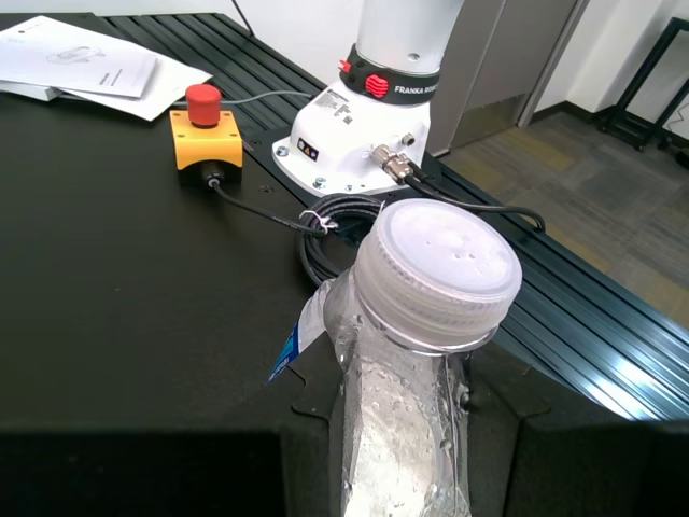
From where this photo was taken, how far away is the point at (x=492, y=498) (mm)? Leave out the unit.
69
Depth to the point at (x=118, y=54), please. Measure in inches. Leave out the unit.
25
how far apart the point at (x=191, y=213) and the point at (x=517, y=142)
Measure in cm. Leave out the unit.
280
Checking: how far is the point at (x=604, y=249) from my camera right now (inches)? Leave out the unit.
83
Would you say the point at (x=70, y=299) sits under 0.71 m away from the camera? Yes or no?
Yes
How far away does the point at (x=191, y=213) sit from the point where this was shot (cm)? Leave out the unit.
45
